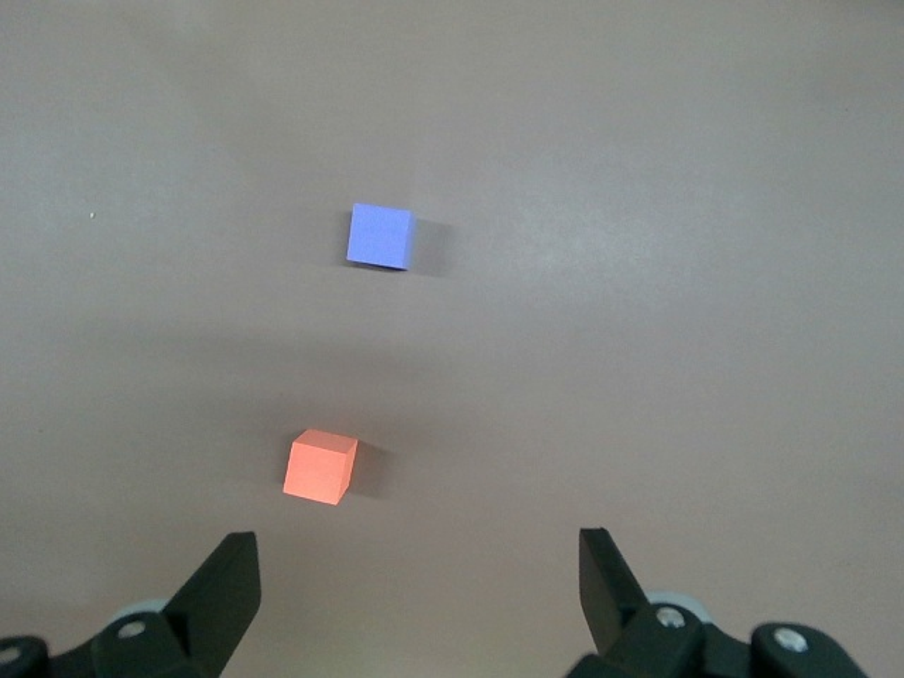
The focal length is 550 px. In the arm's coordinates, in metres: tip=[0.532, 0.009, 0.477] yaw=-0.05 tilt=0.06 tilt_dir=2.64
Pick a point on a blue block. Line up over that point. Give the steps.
Blue block: at (382, 236)
Where the gripper would land: (465, 356)
Error right in the image ≈ -0.083 m
Error up in the image ≈ 0.132 m
Image right, in the arm's axes = (cos(yaw), sin(yaw)) = (cos(-0.05), sin(-0.05)) = (0.999, -0.050)
Image up, in the arm's axes = (-sin(yaw), cos(yaw)) = (0.050, 0.999)
Move = error right × image right + error up × image up = -0.083 × (0.999, -0.050) + 0.132 × (0.050, 0.999) = (-0.076, 0.136) m
Target = tip + move = (0.532, 0.009) + (-0.076, 0.136) = (0.456, 0.145) m
Distance to move = √((-0.076)² + 0.136²) = 0.156 m
Lined up already (within 0.02 m)? 0.156 ≥ 0.02, so no
